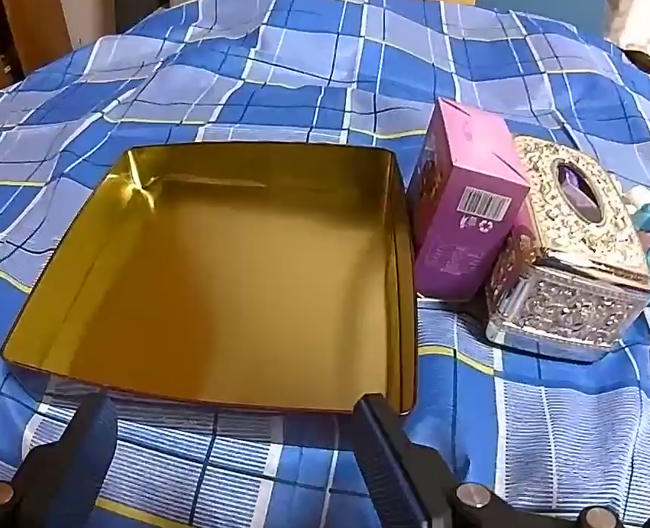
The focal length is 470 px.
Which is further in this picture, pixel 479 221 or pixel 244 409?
pixel 479 221

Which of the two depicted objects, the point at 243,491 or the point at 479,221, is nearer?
the point at 243,491

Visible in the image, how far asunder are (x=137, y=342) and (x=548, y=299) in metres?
0.308

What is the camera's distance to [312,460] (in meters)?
0.283

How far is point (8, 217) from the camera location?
17.67 inches

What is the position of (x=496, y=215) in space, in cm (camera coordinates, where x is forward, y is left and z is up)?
(31.0, -12.0, 3.3)

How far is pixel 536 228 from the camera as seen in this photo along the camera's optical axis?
0.987ft

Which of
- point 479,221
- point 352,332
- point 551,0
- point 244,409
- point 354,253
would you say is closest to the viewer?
point 244,409

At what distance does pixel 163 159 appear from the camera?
18.28 inches

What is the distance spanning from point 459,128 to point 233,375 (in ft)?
0.792

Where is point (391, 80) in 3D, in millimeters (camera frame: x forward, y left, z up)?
(714, -116, 292)

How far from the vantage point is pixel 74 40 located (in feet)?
4.460

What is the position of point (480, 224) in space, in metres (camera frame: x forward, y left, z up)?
(0.317, -0.110, 0.028)

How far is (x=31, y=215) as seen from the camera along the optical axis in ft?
1.476

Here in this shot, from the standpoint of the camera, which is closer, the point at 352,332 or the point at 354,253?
the point at 352,332

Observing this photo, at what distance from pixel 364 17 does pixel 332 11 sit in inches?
2.41

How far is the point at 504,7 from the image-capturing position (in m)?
0.965

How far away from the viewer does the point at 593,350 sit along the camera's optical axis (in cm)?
33.0

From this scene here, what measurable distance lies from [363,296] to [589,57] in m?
0.742

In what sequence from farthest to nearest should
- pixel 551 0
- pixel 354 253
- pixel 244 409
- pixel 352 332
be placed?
pixel 551 0 → pixel 354 253 → pixel 352 332 → pixel 244 409

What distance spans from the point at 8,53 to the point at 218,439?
52.36 inches

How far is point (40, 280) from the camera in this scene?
1.027 feet

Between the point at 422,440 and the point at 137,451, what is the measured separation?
0.617 feet
